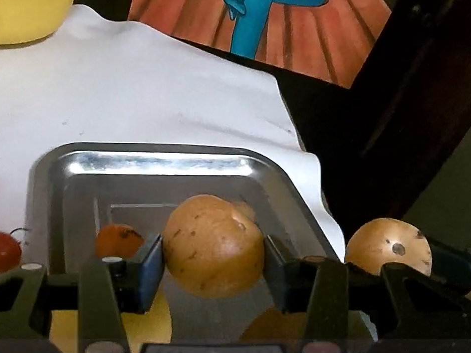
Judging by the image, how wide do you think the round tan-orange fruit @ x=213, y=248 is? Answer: 0.039 meters.
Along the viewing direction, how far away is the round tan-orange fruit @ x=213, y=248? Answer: 0.135 meters.
